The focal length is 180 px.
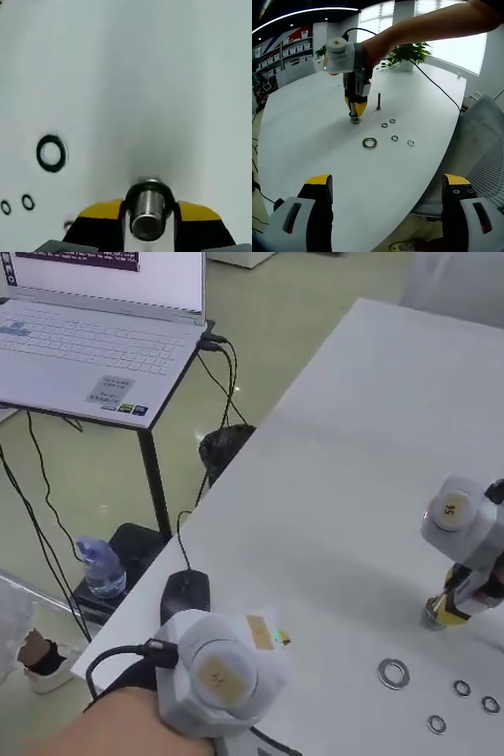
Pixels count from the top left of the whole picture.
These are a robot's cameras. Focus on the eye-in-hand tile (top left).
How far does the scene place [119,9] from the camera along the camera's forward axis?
16.5 centimetres

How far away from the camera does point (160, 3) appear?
16.0cm

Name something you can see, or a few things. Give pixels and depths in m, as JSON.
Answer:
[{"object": "large bolt", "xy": [149, 222], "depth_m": 0.082}]

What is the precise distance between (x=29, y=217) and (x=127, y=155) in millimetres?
130

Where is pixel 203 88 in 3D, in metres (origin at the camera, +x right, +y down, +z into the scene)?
(0.067, -0.033, 0.147)

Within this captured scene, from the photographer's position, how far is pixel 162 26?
0.516ft

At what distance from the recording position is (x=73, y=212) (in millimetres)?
154

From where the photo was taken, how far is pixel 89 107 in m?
0.159

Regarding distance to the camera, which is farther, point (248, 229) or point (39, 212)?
point (39, 212)

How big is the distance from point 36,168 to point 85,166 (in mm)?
54

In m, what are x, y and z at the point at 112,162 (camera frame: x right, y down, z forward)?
(-0.012, 0.031, 0.153)

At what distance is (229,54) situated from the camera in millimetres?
146

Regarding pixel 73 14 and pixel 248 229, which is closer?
pixel 248 229

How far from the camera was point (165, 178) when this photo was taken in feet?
0.478

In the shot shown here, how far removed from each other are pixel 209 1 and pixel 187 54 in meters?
0.082

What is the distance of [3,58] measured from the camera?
0.598ft

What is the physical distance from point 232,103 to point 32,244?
258 millimetres
